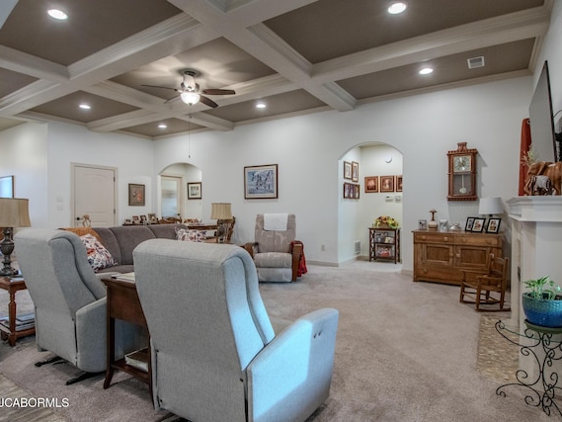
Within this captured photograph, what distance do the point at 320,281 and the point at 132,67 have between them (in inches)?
147

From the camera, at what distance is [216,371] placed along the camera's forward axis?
1445 millimetres

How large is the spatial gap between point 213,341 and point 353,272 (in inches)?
181

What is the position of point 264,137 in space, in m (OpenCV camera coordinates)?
(-0.34, -1.47, 6.96)

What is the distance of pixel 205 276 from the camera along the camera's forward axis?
1.27 m

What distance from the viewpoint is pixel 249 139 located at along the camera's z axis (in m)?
7.15

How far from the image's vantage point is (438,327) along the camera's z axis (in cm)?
318

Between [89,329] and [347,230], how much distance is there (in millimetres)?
5129

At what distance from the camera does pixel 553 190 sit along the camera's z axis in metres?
2.32

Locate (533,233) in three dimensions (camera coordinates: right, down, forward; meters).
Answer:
(1.58, 0.14, 2.19)

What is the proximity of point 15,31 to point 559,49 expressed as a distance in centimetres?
512

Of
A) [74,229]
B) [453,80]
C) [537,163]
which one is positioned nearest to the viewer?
[537,163]

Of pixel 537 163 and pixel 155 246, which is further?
pixel 537 163

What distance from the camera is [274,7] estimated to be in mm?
2902

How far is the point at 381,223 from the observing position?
7028 mm

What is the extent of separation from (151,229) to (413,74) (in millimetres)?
4114

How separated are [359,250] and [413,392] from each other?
17.2 ft

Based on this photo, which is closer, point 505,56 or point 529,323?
point 529,323

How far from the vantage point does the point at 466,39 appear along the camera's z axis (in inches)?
139

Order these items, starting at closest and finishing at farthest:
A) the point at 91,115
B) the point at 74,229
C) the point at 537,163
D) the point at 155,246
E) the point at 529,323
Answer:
the point at 155,246, the point at 529,323, the point at 537,163, the point at 74,229, the point at 91,115

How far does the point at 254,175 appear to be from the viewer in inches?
278

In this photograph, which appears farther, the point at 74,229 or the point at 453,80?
the point at 453,80

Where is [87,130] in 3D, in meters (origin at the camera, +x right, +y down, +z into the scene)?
(-4.11, -1.70, 7.27)
